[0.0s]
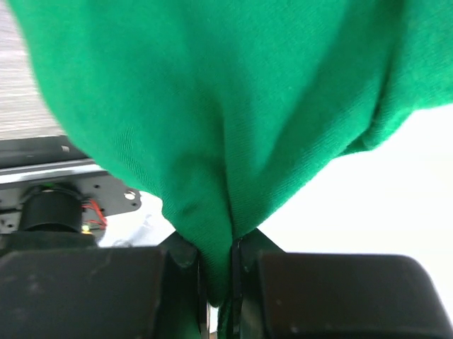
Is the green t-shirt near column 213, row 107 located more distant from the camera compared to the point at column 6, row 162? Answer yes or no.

no

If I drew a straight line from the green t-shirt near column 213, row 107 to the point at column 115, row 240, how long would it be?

0.365 m

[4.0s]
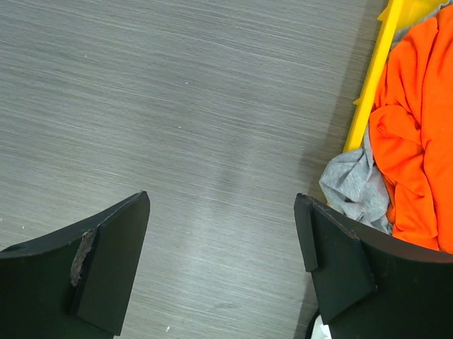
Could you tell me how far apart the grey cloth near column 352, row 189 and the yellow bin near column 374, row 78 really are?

0.136 m

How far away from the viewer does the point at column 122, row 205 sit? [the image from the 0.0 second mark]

0.378 m

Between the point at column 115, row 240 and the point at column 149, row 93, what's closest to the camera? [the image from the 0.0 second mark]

the point at column 149, row 93

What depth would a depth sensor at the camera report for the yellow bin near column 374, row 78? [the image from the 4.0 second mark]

0.324 m

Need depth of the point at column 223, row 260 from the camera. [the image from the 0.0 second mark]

0.087 m

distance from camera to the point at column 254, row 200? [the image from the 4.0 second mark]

0.385 m

